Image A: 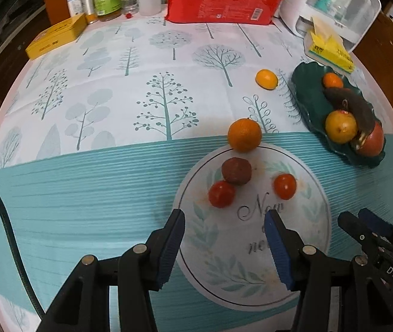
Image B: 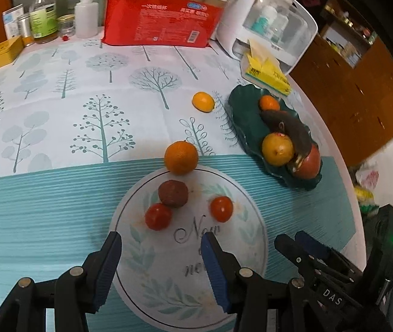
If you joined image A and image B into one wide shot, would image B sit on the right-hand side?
Yes.
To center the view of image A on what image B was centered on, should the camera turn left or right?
Right.
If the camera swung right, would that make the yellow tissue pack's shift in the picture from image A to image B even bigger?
Yes.
